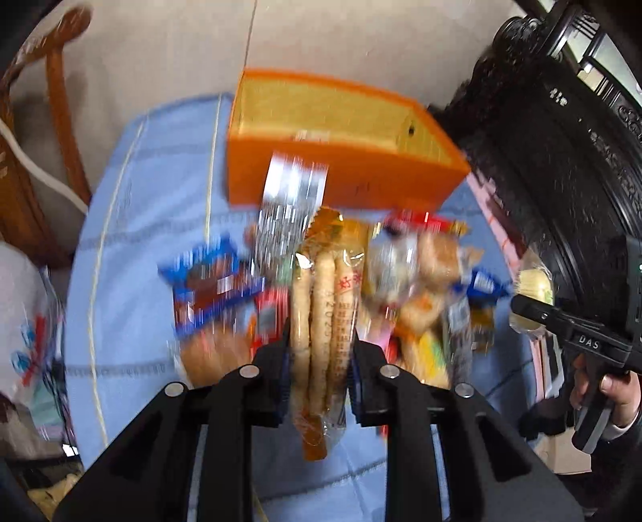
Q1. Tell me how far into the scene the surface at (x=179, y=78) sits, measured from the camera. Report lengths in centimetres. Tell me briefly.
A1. The distance from the camera to the surface at (x=179, y=78) is 31 cm.

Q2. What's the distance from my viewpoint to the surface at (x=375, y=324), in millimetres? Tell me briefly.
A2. The surface at (x=375, y=324) has a depth from the camera of 232 mm.

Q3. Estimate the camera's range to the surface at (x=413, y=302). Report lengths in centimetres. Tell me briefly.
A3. The distance from the camera to the surface at (x=413, y=302) is 25 cm.

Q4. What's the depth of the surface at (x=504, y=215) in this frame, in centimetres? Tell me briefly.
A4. From the viewpoint of this photo, the surface at (x=504, y=215) is 44 cm away.

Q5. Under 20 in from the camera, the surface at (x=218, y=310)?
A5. yep

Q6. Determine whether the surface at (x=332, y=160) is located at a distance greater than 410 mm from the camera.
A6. nope

